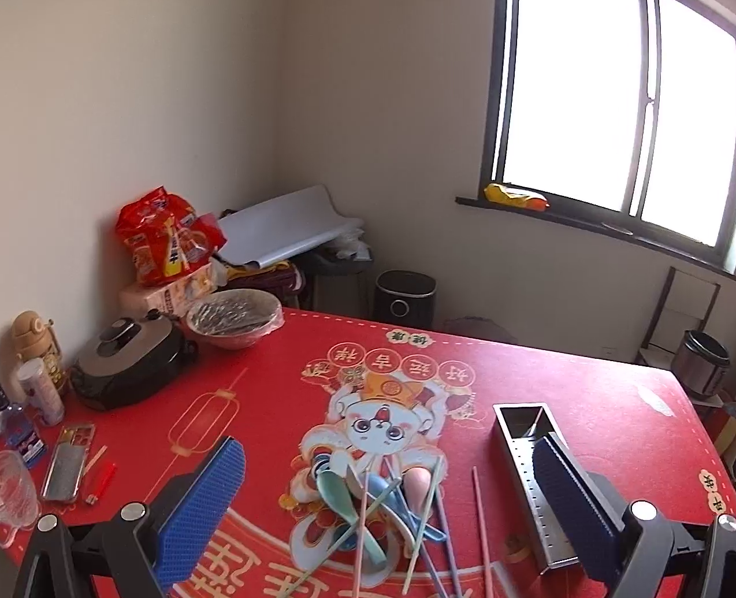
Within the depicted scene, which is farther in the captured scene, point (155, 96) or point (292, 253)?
point (292, 253)

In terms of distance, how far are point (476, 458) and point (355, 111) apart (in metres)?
1.286

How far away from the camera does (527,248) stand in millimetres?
1317

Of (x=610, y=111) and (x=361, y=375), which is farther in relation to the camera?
(x=610, y=111)

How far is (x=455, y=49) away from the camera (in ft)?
3.559

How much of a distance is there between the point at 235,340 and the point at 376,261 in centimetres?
94.7

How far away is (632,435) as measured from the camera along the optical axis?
0.479 meters

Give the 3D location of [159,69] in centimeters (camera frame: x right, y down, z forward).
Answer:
(-54.7, -61.4, 66.6)

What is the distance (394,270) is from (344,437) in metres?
1.032

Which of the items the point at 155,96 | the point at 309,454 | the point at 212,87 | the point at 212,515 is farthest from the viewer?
the point at 212,87

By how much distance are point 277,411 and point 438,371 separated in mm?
308

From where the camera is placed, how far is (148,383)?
532 mm

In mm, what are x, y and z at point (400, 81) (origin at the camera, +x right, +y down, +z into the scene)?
(114, -844, 1186)

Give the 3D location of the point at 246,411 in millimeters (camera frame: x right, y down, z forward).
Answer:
(-199, 179, 534)

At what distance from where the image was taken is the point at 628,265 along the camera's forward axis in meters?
1.213

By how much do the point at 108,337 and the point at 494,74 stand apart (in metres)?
1.440

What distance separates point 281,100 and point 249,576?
1.554m

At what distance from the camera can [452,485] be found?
0.422m

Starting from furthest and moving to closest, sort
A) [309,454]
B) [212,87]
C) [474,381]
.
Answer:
[212,87], [474,381], [309,454]

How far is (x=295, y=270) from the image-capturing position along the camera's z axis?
1087mm

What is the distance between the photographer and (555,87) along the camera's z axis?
1129 mm

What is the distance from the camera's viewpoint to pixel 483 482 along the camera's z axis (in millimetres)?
425

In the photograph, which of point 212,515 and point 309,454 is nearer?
point 212,515
